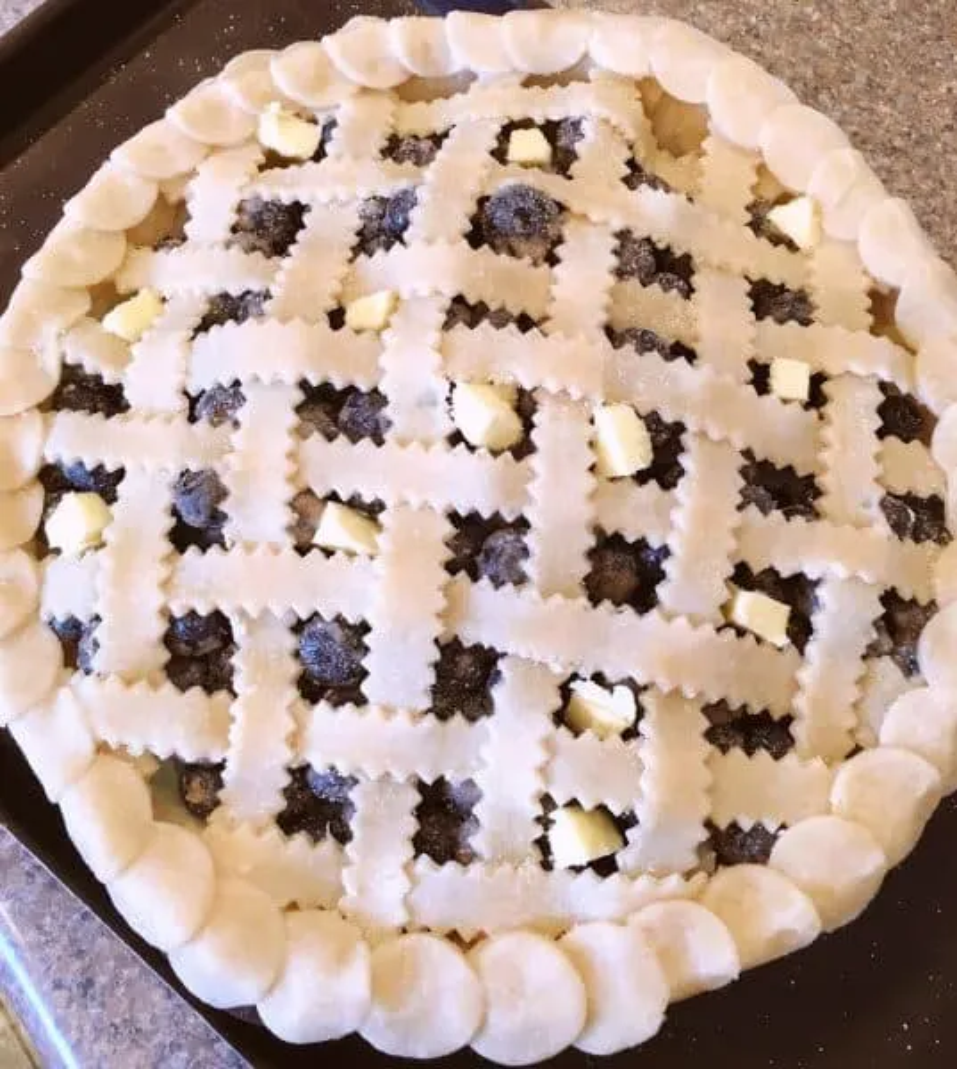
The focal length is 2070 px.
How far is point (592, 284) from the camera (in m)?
0.606
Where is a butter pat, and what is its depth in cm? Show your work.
Position in the image: (621, 440)
Edges: (613, 405), (628, 474)
Apparent size = sqrt((628 - 613)^2 + (474 - 405)^2) = 71 px
True size ≈ 2.0 cm
Distance from the camera = focal length * true size / apparent size = 2070 * 2.0 / 71 = 58.3 cm
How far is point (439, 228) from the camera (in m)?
0.610
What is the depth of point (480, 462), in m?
0.579
